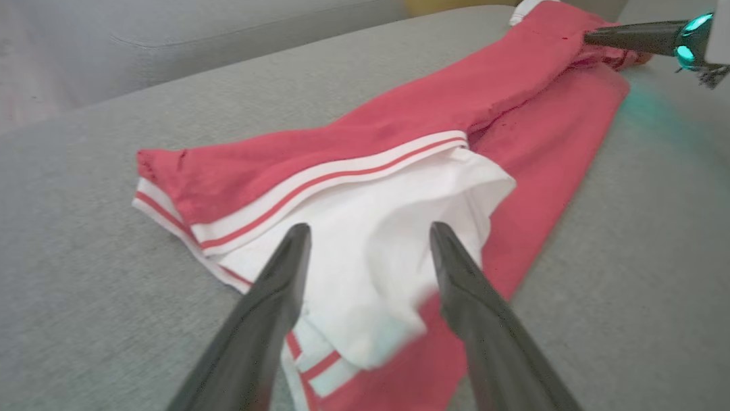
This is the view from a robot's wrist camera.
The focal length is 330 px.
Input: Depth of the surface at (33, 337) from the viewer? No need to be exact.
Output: About 5 in
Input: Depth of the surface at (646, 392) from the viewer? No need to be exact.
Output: About 6 in
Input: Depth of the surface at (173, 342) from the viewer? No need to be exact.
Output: About 5 in
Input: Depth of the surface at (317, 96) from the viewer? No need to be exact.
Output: About 11 in
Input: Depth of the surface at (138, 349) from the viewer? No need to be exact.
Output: About 5 in
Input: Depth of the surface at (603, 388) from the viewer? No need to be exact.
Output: About 6 in
